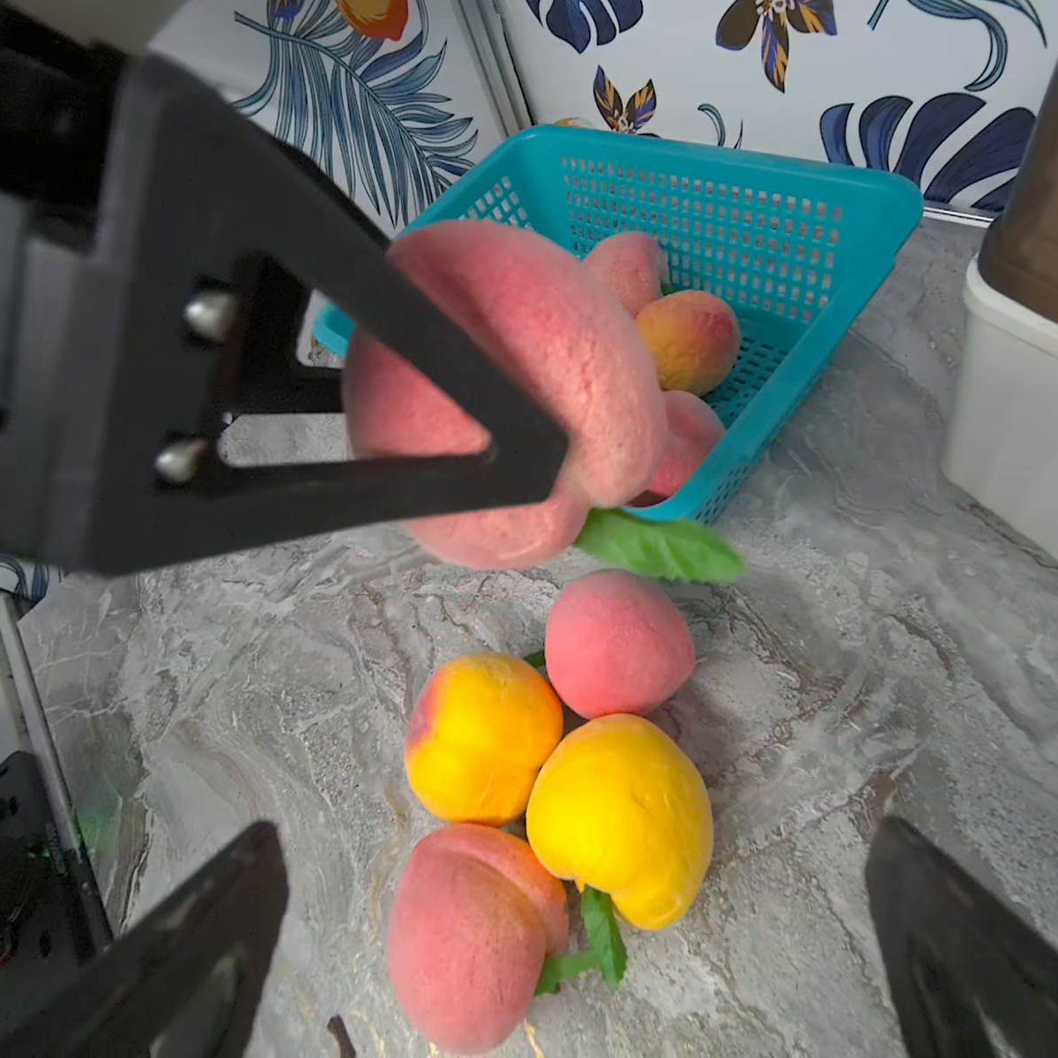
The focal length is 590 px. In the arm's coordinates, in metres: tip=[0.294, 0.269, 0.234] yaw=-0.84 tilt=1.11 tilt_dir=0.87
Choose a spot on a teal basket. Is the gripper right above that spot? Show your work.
Teal basket: at (776, 233)
Going straight down, the gripper lands at: (712, 939)
Gap right in the image ~ 0.093 m
Gap up in the image ~ 0.370 m
Image right, in the arm's axes = (cos(yaw), sin(yaw)) = (cos(-0.84), sin(-0.84)) = (0.667, -0.745)
Image up, in the arm's axes = (-sin(yaw), cos(yaw)) = (0.745, 0.667)
Move = gap right * image right + gap up * image up = 0.093 * (0.667, -0.745) + 0.370 * (0.745, 0.667) = (0.338, 0.178) m
Goal = tip + move = (0.294, 0.269) + (0.338, 0.178) = (0.632, 0.447) m
Length of the move = sqrt(0.338**2 + 0.178**2) = 0.382 m
Lined up (within 0.02 m)? 0.382 >= 0.02, so no
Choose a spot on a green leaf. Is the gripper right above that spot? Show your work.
Green leaf: at (593, 901)
Going straight down, the gripper lands at: (712, 939)
Gap right in the image ~ -0.042 m
Gap up in the image ~ 0.010 m
Image right, in the arm's axes = (cos(yaw), sin(yaw)) = (cos(-0.84), sin(-0.84)) = (0.667, -0.745)
Image up, in the arm's axes = (-sin(yaw), cos(yaw)) = (0.745, 0.667)
Move = gap right * image right + gap up * image up = -0.042 * (0.667, -0.745) + 0.010 * (0.745, 0.667) = (-0.021, 0.038) m
Goal = tip + move = (0.294, 0.269) + (-0.021, 0.038) = (0.273, 0.307) m
Length of the move = sqrt((-0.021)**2 + 0.038**2) = 0.043 m
Lined up (within 0.02 m)? 0.043 >= 0.02, so no
